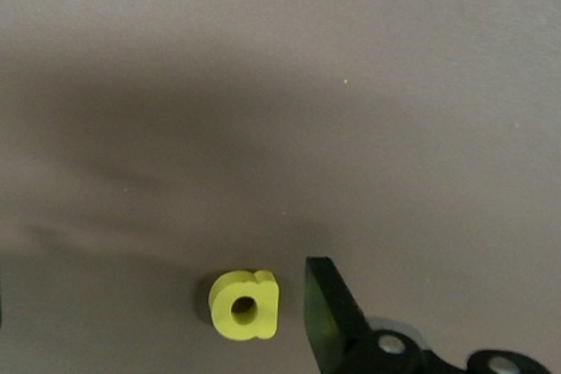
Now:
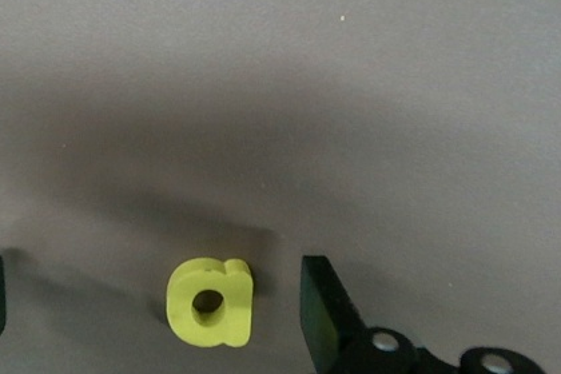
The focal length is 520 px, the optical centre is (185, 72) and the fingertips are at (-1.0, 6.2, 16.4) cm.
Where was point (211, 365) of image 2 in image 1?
[247, 353]
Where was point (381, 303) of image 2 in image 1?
[387, 305]
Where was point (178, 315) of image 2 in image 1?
[220, 317]
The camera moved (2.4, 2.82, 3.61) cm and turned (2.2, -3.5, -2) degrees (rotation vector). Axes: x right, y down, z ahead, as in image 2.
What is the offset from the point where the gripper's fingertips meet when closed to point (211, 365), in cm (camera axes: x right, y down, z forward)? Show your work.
In image 1: (247, 353)
Lens distortion: small
Corrected for the turn = (247, 353) rotated by (-2.2, 3.5, 2) degrees = (271, 385)
Disparity in x = 271 − 211 = 60 px
Pixels from centre = 271 − 185 = 86 px
Depth = (focal length × move right − pixels from centre × move ahead) / disparity = (520 × 2.4 − 86 × 3.61) / 60 = (1248 − 310.46) / 60 = 937.54 / 60 = 15.6 cm
Right of the camera = (x − centre x) × depth / focal length = (211 − 185) × 15.6 / 520 = 0.8 cm
Down from the camera = (y − centre y) × depth / focal length = (365 − 72) × 15.6 / 520 = 8.8 cm
From the fingertips = (right, down, depth) − fingertips = (0.8, 8.8, 15.6) − (-1.0, 6.2, 16.4) = (1.8, 2.6, -0.8) cm
Would the fingertips close on that exact spot? no
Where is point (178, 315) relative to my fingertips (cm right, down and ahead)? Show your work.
In image 1: (220, 317)
Lens distortion: small
Corrected for the turn = (220, 317) rotated by (-2.2, 3.5, 2) degrees = (244, 345)
Disparity in x = 244 − 178 = 66 px
Pixels from centre = 244 − 185 = 59 px
Depth = (focal length × move right − pixels from centre × move ahead) / disparity = (520 × 2.4 − 59 × 3.61) / 66 = (1248 − 212.99) / 66 = 1035.01 / 66 = 15.7 cm
Right of the camera = (x − centre x) × depth / focal length = (178 − 185) × 15.7 / 520 = -0.2 cm
Down from the camera = (y − centre y) × depth / focal length = (315 − 72) × 15.7 / 520 = 7.3 cm
From the fingertips = (right, down, depth) − fingertips = (-0.2, 7.3, 15.7) − (-1.0, 6.2, 16.4) = (0.8, 1.1, -0.7) cm
Would the fingertips close on that exact spot? maybe
